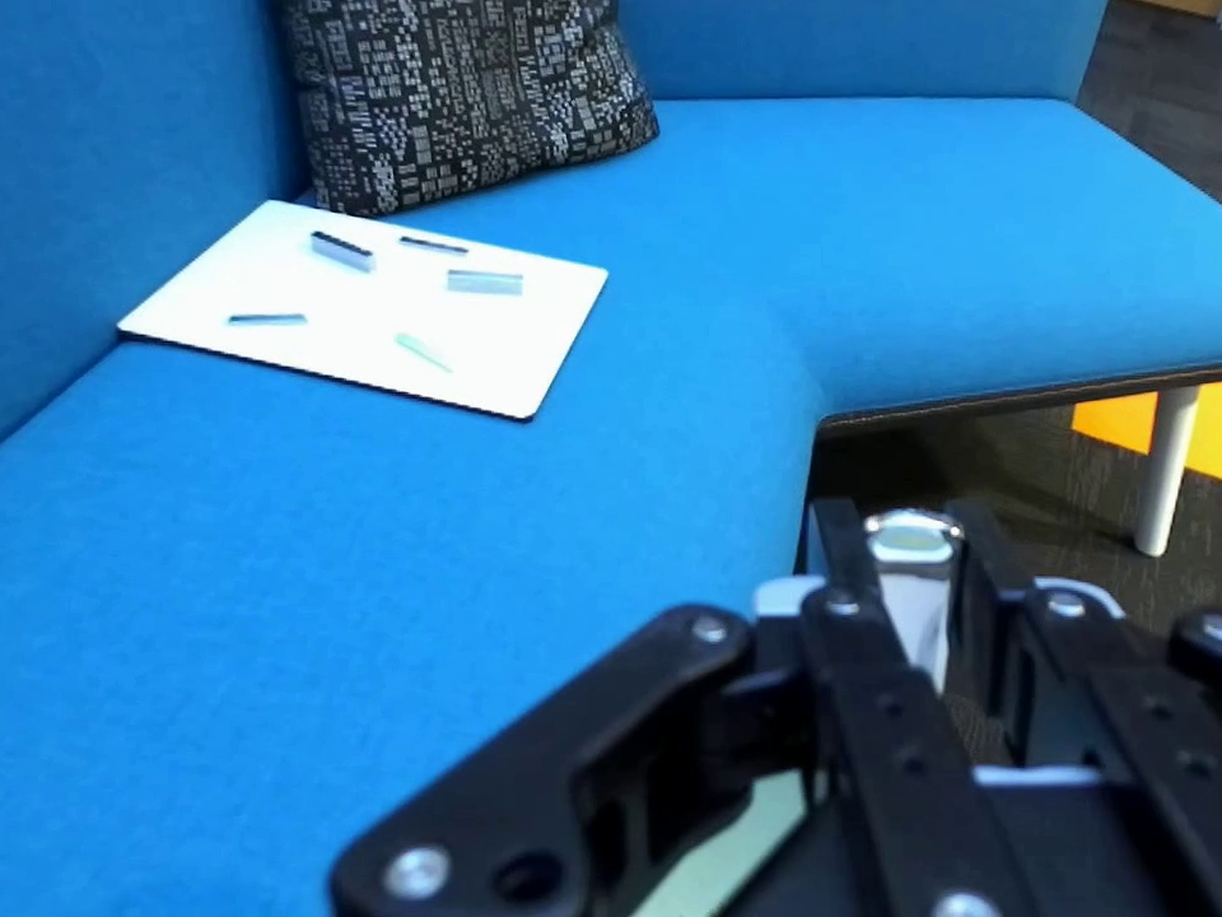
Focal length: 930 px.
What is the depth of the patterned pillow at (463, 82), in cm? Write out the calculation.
Physical span ≈ 30.8 cm
Edges: (302, 112), (628, 52)
Span in pixels = sqrt((628 - 302)^2 + (112 - 52)^2) = 331 px
Depth = focal length * physical span / span in pixels = 930 * 30.8 / 331 = 86.5 cm
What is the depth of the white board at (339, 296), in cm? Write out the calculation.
Physical span ≈ 28.7 cm
Edges: (189, 265), (571, 346)
Span in pixels = sqrt((571 - 189)^2 + (346 - 265)^2) = 390 px
Depth = focal length * physical span / span in pixels = 930 * 28.7 / 390 = 68.4 cm
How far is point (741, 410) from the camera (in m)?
0.68
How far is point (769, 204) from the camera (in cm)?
89.3
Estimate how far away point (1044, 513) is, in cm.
126.4
